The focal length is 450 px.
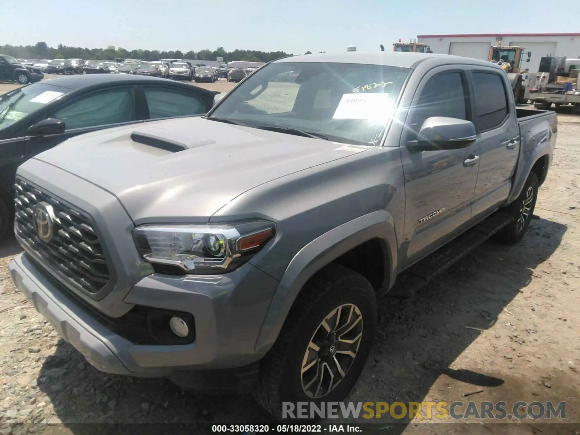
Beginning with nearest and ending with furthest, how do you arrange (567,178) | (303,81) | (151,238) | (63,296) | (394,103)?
(151,238), (63,296), (394,103), (303,81), (567,178)

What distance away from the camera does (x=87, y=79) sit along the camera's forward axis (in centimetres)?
521

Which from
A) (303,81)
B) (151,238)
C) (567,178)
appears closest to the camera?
(151,238)

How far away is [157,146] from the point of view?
260 centimetres

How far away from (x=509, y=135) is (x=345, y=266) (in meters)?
2.50

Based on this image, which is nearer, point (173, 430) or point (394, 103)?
point (173, 430)

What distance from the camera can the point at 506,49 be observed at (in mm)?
25844

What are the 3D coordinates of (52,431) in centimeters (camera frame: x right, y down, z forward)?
(-123, 111, 235)

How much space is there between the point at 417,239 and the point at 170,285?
1.74 metres

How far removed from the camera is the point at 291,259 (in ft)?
6.43

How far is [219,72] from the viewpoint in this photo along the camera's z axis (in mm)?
47375

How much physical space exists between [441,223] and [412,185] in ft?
2.14

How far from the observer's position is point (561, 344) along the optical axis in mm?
3344

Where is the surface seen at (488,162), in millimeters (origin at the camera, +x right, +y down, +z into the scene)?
(1624, -448, 3691)

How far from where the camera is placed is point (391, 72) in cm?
303

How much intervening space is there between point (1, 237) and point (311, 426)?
3.65m

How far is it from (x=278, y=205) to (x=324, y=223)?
0.27 meters

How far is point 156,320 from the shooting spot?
1913mm

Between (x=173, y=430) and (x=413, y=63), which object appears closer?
(x=173, y=430)

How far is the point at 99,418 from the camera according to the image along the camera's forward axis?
2.43 metres

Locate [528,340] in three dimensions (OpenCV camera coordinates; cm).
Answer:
(177, 91, 336)

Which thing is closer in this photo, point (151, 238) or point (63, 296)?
point (151, 238)

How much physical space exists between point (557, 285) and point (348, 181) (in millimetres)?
3031
